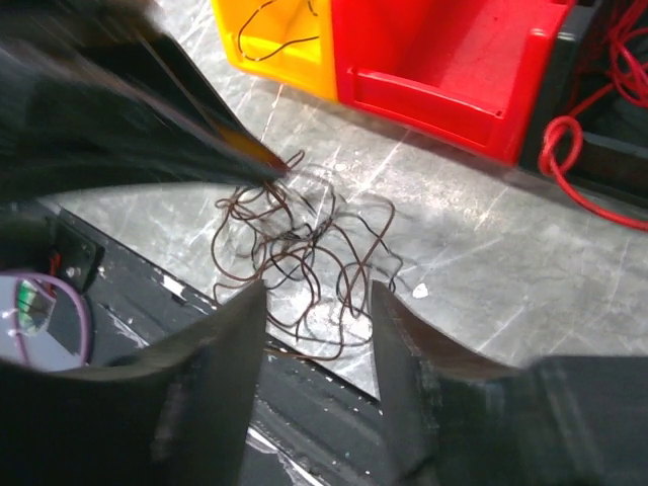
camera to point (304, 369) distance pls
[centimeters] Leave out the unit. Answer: 27.6
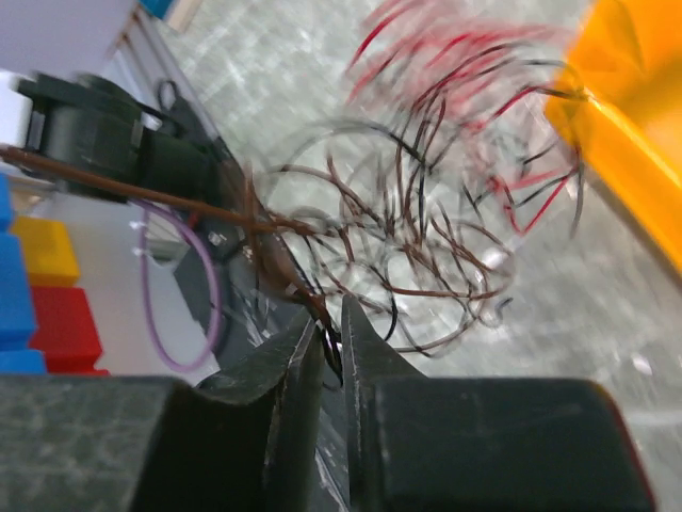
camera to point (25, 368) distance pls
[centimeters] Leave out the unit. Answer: 37.0
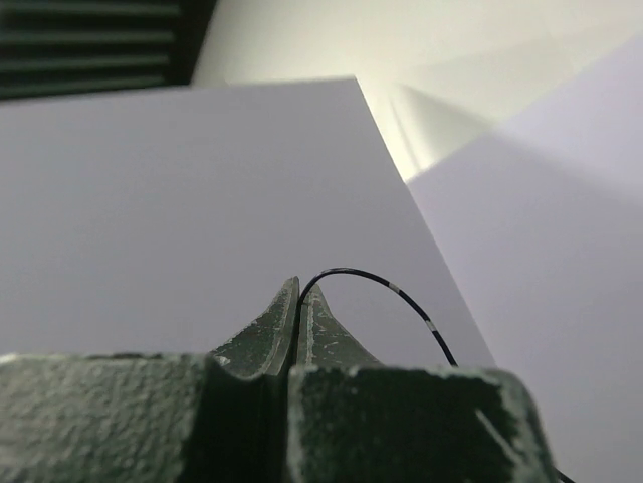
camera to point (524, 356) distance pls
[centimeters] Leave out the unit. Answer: 95.1
